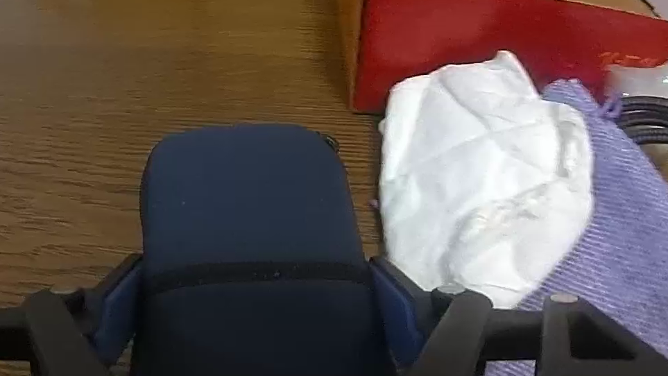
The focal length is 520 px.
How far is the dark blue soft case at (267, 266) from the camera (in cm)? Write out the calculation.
Real span ≈ 6.2 cm
Opposite edges: (138, 271), (368, 263)
Span in the image = sqrt((368 - 138)^2 + (271 - 263)^2) = 230 px
Depth = focal length * real span / span in the image = 520 * 6.2 / 230 = 14.0 cm
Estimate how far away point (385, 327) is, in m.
0.122
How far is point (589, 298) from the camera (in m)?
0.133
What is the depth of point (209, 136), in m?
0.169
